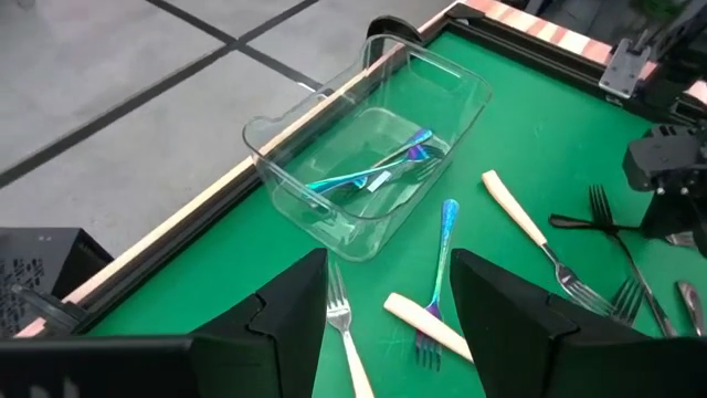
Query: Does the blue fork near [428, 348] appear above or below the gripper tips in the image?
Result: Below.
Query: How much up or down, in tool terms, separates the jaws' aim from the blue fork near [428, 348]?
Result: Down by 0.189 m.
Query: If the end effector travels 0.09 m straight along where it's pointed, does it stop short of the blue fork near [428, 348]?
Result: Yes.
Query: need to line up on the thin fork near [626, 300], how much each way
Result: Right by 0.280 m; down by 0.174 m.
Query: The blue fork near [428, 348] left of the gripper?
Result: No.
